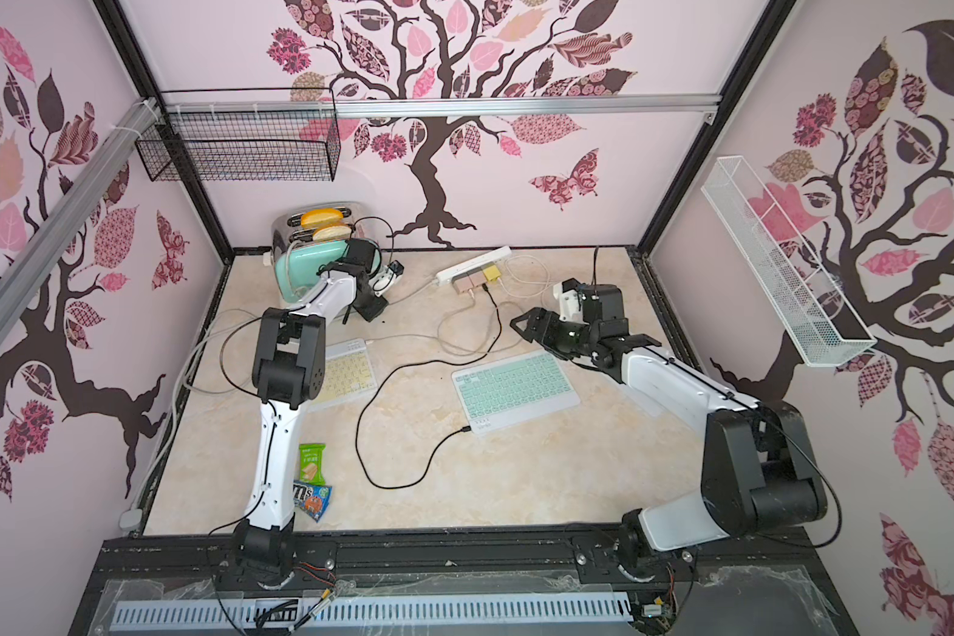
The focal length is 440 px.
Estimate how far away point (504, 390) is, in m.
0.957
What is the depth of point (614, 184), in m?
1.131
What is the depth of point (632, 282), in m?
1.164
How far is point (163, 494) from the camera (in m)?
0.841
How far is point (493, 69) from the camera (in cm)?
90.1
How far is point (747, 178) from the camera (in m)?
0.875
